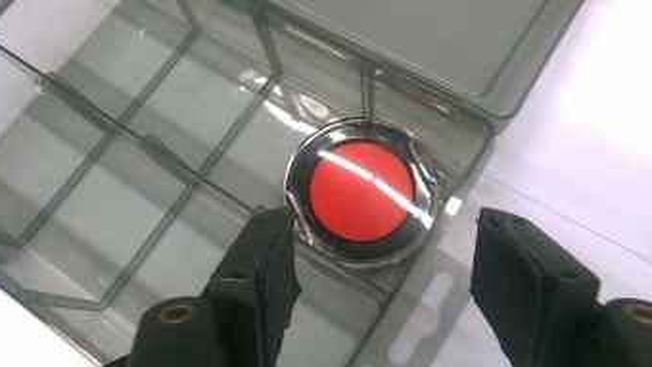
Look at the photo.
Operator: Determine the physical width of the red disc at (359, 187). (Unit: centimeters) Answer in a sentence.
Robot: The physical width of the red disc at (359, 187) comes out to 4.0 cm.
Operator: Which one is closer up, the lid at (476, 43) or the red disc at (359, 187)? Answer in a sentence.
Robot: Comparing the lid at (476, 43) with the red disc at (359, 187), the nearer to the camera is the red disc.
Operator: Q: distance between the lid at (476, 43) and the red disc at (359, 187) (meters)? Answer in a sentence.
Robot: Measured in 3D, the distance from the lid at (476, 43) to the red disc at (359, 187) is 0.089 m.
